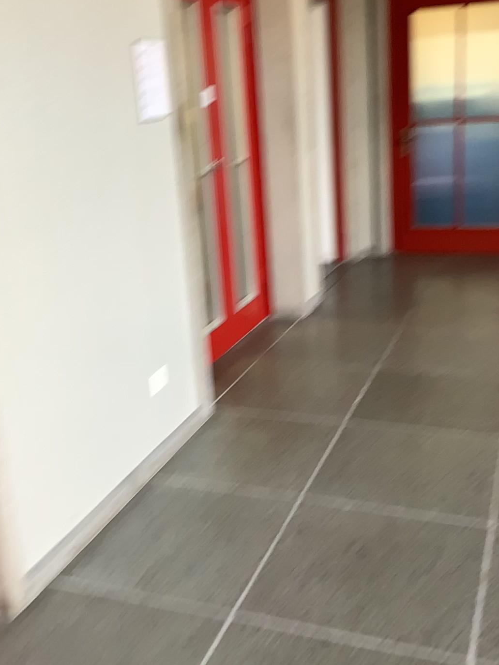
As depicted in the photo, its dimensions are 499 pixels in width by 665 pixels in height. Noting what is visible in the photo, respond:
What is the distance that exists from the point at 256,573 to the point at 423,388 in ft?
5.47

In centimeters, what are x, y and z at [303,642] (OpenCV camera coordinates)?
(15, 88, 223)

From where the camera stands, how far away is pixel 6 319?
7.80 feet

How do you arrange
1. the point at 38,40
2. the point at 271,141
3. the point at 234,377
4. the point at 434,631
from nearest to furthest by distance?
the point at 434,631 → the point at 38,40 → the point at 234,377 → the point at 271,141

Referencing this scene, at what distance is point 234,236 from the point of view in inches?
184

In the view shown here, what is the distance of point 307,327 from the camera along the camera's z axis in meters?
4.96

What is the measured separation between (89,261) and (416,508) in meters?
1.48

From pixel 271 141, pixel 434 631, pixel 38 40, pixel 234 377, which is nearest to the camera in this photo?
pixel 434 631

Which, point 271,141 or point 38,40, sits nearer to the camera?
point 38,40

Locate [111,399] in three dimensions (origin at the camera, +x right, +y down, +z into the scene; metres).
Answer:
(-0.52, 0.25, 2.97)

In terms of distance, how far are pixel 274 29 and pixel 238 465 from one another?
2.82 metres

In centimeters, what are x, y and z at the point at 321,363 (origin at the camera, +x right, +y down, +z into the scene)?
(41, 17, 434)

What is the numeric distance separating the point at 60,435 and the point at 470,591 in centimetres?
142

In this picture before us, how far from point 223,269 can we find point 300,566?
230 centimetres

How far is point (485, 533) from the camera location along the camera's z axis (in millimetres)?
2664

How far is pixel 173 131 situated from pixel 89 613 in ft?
6.47

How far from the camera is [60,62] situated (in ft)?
8.32

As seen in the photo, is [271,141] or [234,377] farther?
[271,141]

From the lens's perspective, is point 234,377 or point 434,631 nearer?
point 434,631

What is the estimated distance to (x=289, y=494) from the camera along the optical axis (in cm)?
302

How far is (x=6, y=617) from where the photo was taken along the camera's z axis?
7.91 feet

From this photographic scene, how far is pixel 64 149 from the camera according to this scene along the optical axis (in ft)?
8.49

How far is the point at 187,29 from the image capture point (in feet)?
12.8
